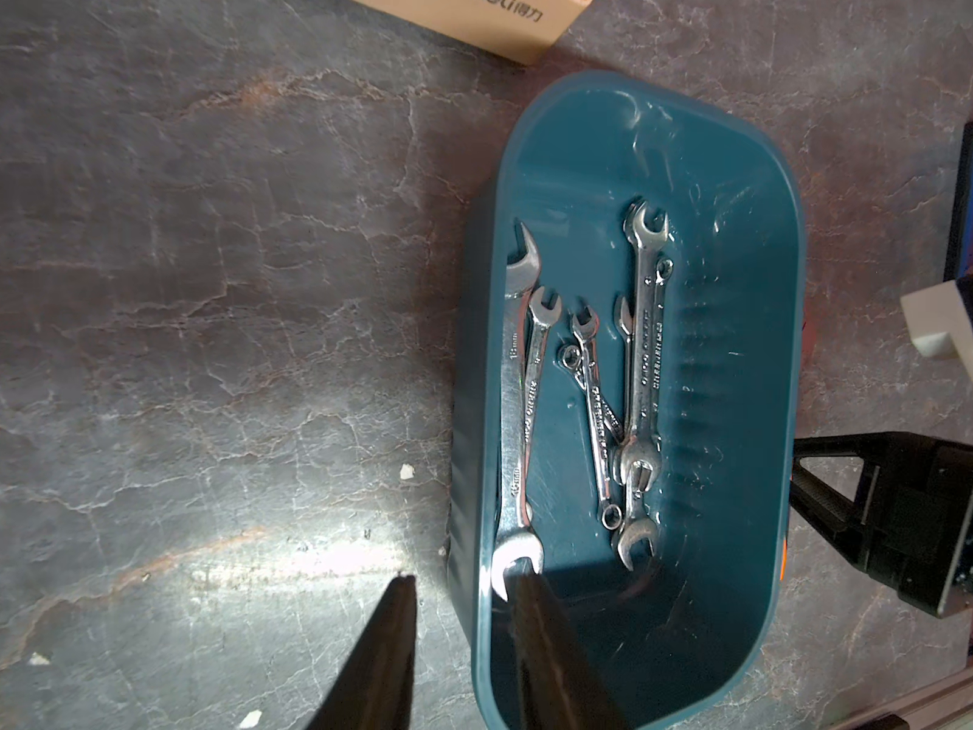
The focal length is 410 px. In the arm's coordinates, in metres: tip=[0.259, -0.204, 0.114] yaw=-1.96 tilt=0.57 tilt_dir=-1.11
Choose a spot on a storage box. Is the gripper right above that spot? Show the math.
Storage box: pixel (513, 28)
Where the gripper would land: (379, 468)
Error right in the image ≈ 0.055 m
Error up in the image ≈ 0.182 m
Image right, in the arm's axes = (cos(yaw), sin(yaw)) = (cos(-1.96), sin(-1.96)) = (-0.379, -0.925)
Image up, in the arm's axes = (-sin(yaw), cos(yaw)) = (0.925, -0.379)
Move = error right × image right + error up × image up = 0.055 × (-0.379, -0.925) + 0.182 × (0.925, -0.379) = (0.148, -0.120) m
Target = tip + move = (0.259, -0.204) + (0.148, -0.120) = (0.407, -0.324) m
Length of the move = √(0.148² + (-0.120)²) = 0.191 m
Lined up (within 0.02 m)? 0.191 ≥ 0.02, so no
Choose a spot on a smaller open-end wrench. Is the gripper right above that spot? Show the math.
Smaller open-end wrench: pixel (570, 353)
Where the gripper would land: (379, 468)
Error right in the image ≈ 0.102 m
Error up in the image ≈ 0.048 m
Image right, in the arm's axes = (cos(yaw), sin(yaw)) = (cos(-1.96), sin(-1.96)) = (-0.379, -0.925)
Image up, in the arm's axes = (-sin(yaw), cos(yaw)) = (0.925, -0.379)
Move = error right × image right + error up × image up = 0.102 × (-0.379, -0.925) + 0.048 × (0.925, -0.379) = (0.006, -0.113) m
Target = tip + move = (0.259, -0.204) + (0.006, -0.113) = (0.265, -0.317) m
Length of the move = √(0.006² + (-0.113)²) = 0.113 m
Lined up (within 0.02 m)? 0.113 ≥ 0.02, so no
